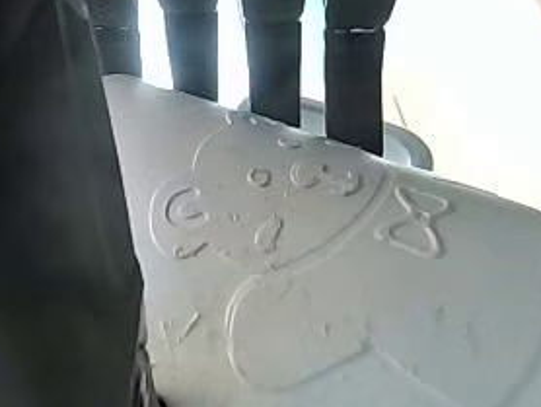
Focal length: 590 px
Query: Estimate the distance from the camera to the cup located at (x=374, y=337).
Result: I'd say 3.5 inches.
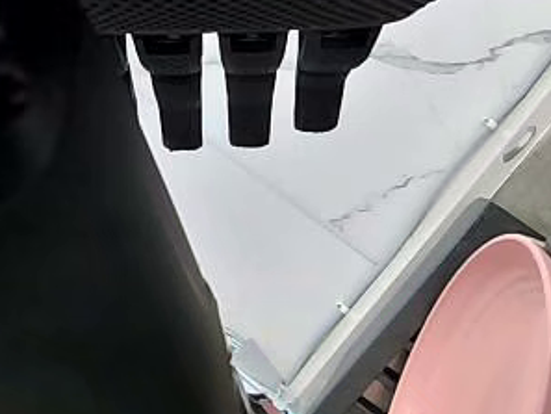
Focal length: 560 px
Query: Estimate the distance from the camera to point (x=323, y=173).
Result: I'd say 20.7 inches.
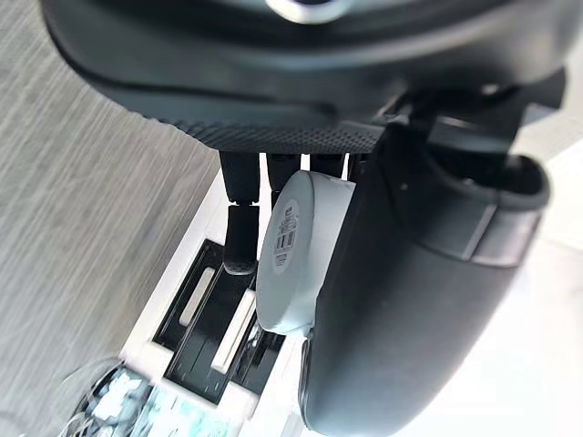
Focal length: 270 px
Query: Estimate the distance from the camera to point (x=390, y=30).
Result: I'd say 1.5 inches.
